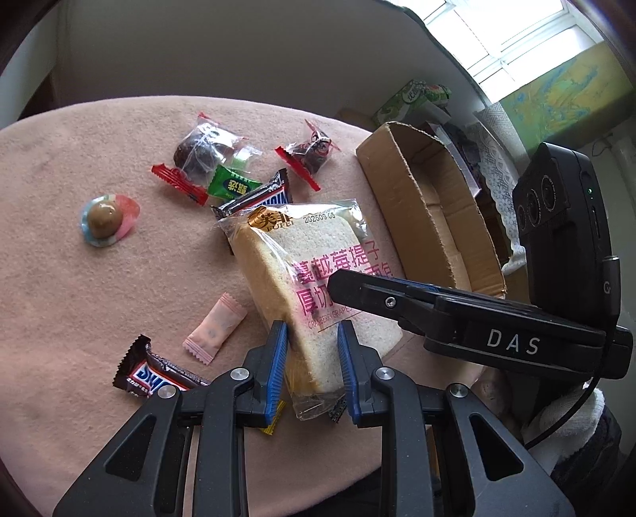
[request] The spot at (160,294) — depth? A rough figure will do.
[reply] Around 6 inches.
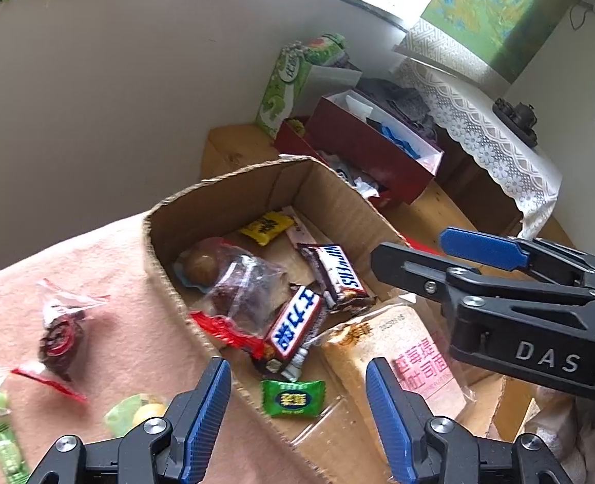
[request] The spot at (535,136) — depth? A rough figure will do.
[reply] Around 37 inches.
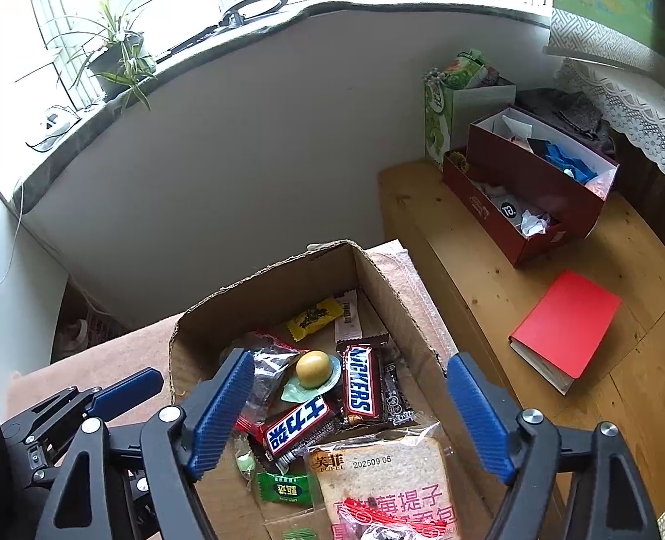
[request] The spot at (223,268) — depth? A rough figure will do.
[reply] Around 34 inches.
